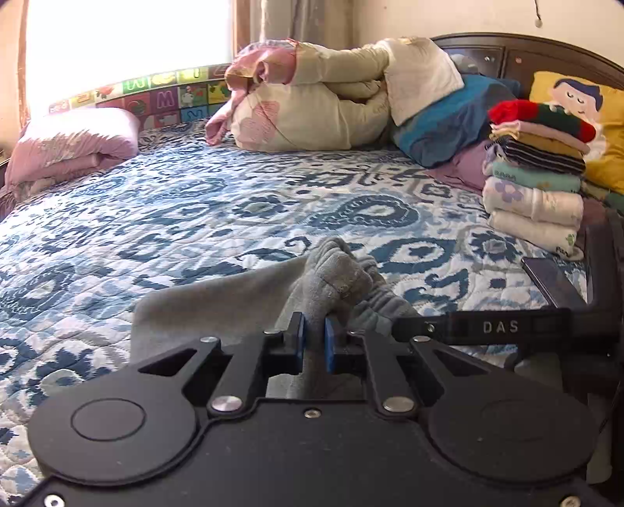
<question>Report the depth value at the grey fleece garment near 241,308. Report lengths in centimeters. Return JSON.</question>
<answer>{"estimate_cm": 23.2}</answer>
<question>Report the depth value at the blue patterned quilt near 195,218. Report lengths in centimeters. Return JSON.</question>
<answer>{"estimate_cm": 48.2}</answer>
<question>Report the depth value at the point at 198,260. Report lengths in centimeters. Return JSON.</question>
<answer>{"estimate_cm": 37.6}</answer>
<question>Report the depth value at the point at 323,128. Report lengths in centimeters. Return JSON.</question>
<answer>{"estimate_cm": 83.2}</answer>
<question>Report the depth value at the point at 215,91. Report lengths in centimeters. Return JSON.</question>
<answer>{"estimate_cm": 142.9}</answer>
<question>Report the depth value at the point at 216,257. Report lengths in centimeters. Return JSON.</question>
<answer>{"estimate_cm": 38.2}</answer>
